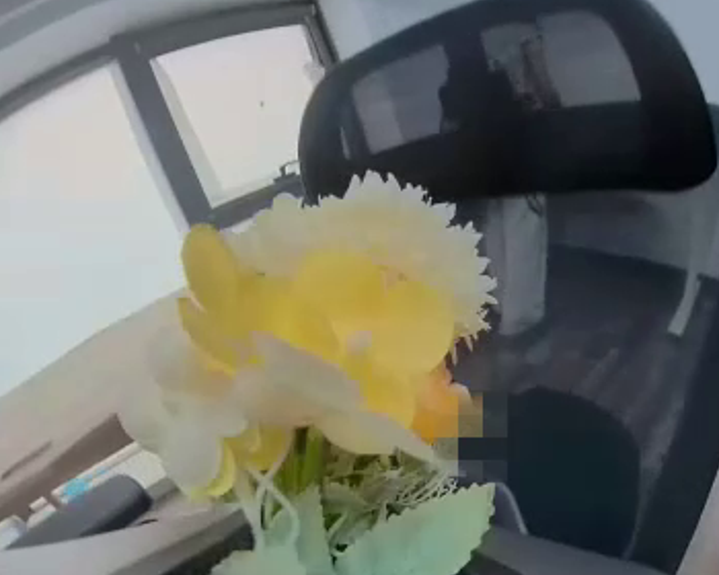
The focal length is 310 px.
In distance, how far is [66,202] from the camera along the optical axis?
98.3 centimetres

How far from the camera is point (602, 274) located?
0.242 m

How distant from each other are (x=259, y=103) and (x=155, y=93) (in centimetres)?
46.1

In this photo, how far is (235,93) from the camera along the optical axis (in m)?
1.269

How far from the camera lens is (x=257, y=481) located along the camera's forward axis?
69 millimetres

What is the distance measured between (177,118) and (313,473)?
154.4 centimetres

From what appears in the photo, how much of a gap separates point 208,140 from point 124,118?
0.379 meters

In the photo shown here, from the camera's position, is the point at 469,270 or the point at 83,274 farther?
the point at 83,274

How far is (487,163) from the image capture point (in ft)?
0.939

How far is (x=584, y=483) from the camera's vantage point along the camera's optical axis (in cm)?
21.7

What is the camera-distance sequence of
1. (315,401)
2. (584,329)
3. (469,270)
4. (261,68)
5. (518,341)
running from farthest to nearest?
(261,68), (518,341), (584,329), (469,270), (315,401)

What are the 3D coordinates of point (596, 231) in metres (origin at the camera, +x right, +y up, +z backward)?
(0.207, 0.057, -0.246)

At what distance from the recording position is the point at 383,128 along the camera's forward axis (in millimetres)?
303

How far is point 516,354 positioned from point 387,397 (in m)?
0.247

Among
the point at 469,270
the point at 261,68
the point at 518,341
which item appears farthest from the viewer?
the point at 261,68

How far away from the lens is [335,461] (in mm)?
79

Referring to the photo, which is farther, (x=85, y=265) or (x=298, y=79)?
(x=298, y=79)

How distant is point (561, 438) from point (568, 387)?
0.048m

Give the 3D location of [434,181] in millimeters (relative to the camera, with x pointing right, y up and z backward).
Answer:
(76, 108, -315)

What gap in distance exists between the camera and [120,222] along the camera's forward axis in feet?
3.673

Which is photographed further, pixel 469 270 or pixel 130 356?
pixel 130 356

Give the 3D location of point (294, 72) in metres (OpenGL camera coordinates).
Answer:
(-0.285, 1.058, -1.400)

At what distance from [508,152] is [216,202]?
130.8 cm
